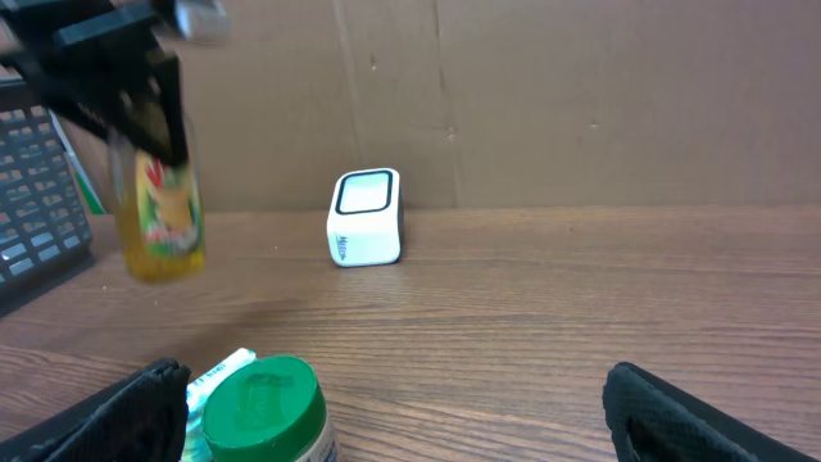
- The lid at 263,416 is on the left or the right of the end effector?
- Left
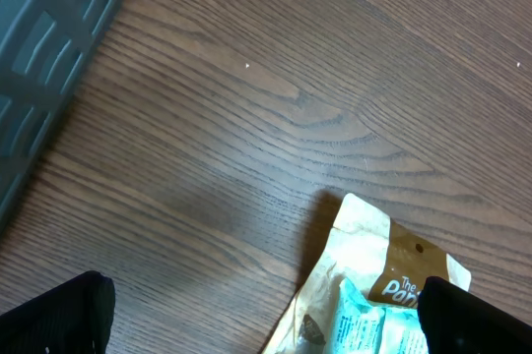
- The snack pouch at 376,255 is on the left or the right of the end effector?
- Right
